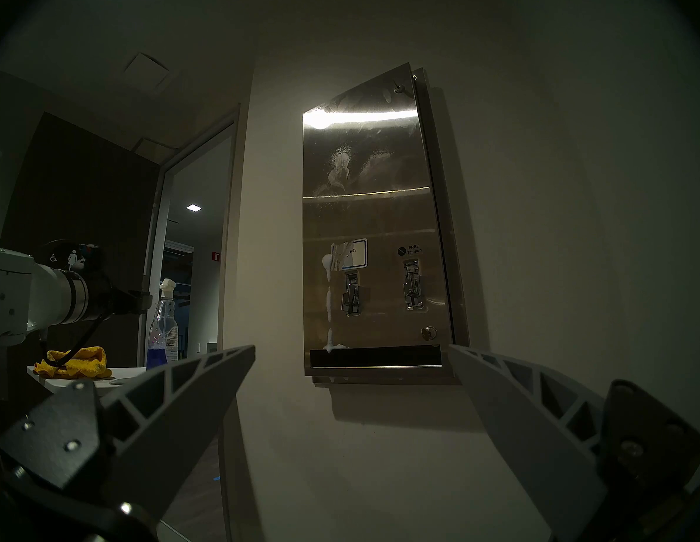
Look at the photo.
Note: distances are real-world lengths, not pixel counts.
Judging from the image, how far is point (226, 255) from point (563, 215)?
About 130.8cm
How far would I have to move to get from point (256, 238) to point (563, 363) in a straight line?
About 78.5cm
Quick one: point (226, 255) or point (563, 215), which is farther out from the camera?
Point (226, 255)
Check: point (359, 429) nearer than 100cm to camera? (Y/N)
Y
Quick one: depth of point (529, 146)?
About 49.6cm
